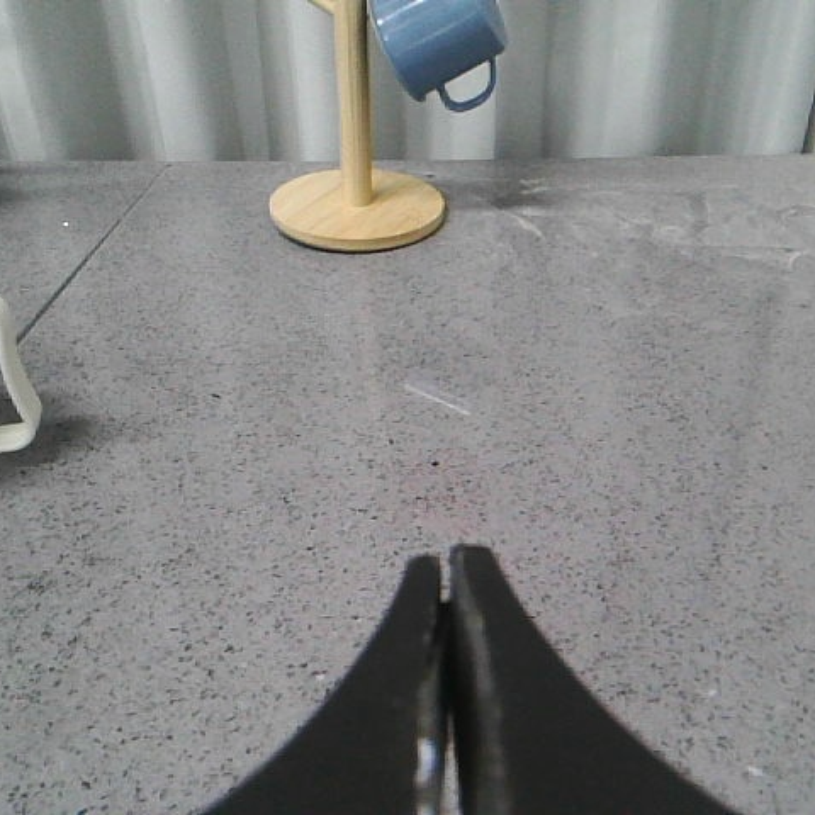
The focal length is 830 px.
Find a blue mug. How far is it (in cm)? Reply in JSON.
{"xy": [437, 41], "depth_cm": 51.8}
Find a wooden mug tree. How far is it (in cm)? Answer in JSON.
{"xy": [357, 207], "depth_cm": 59.8}
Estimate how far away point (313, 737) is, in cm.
7.1
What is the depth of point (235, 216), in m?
0.622
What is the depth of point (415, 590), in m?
0.101
